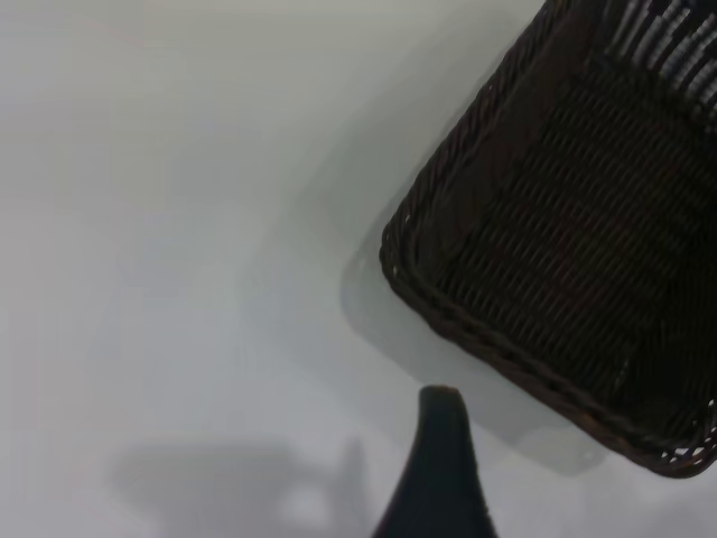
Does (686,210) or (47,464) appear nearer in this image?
(47,464)

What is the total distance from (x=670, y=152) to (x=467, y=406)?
0.766ft

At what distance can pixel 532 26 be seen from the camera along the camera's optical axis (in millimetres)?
403

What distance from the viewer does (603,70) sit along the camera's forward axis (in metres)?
0.50

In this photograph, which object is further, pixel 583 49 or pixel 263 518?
pixel 583 49

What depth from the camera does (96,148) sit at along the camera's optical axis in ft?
1.46

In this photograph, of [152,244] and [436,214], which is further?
[152,244]

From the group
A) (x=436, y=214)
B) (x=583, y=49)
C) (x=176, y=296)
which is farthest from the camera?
(x=583, y=49)

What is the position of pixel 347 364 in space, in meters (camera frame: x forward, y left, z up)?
(0.426, 0.011, -0.054)

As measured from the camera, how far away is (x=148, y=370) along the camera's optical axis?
1.338 ft

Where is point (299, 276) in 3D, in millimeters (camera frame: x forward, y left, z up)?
(438, 43, 1)

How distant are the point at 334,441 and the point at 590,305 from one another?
0.606 ft

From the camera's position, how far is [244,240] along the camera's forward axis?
1.444ft

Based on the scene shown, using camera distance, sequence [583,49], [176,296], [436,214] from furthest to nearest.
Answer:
[583,49] > [176,296] > [436,214]

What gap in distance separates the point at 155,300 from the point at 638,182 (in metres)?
0.33

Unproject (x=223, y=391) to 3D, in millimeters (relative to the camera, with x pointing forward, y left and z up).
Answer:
(410, 85, -68)

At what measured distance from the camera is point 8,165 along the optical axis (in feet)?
1.42

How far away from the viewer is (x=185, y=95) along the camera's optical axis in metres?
0.46

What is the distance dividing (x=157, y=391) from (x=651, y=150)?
36.7 cm

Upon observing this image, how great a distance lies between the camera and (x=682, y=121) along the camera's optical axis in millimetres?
496

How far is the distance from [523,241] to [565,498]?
16.2 cm

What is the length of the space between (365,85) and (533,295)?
0.617 feet

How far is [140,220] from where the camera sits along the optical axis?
43.4 cm
